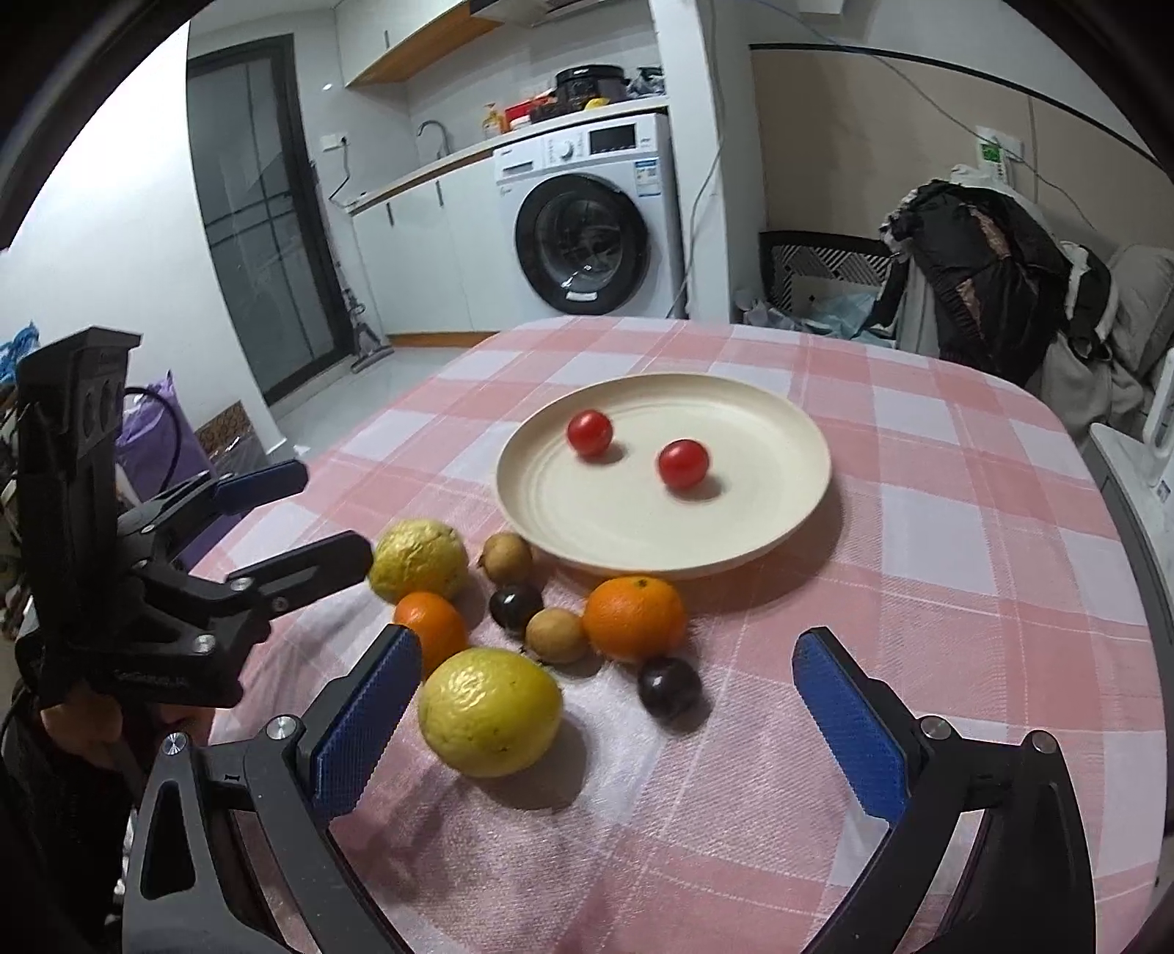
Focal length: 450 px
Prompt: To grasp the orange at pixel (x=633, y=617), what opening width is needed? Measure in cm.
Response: 3.9 cm

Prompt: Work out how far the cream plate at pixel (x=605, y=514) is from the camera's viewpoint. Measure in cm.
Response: 25.1 cm

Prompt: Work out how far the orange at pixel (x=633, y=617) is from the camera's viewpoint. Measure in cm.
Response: 16.2 cm

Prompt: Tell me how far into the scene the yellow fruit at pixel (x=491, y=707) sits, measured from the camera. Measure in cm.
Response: 12.8 cm

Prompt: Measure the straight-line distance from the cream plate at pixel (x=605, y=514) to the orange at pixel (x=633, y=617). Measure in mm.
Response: 97 mm

